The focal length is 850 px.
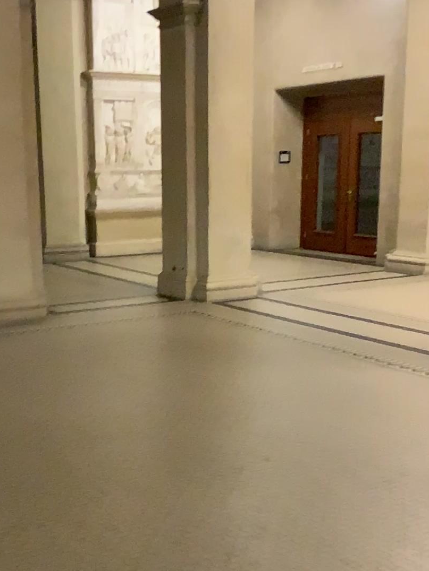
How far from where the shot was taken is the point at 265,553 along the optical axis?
323 cm

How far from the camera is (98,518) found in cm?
353

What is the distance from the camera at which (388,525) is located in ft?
11.5

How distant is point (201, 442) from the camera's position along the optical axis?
4.51 m

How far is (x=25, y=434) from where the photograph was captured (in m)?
4.62

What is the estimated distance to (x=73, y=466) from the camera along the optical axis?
13.6ft

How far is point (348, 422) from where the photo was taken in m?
4.87
